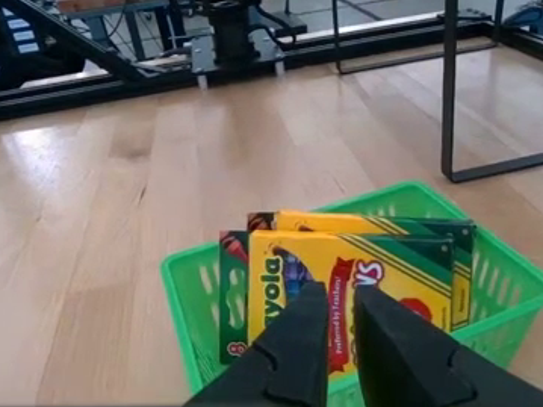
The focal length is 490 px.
- the point at (170, 127) z-depth (cm): 57.1
- the point at (170, 127) distance from the point at (312, 326) (cm): 51.7
- the point at (312, 326)/the point at (335, 164) closer to camera: point at (312, 326)
- depth reading for the point at (365, 206) (cm): 27.3
- distance from the point at (495, 241) to the point at (8, 156) (cm): 52.7
- direct distance the point at (540, 161)–the point at (335, 164) (cm): 17.0
- camera depth of the point at (540, 161) (cm): 39.0
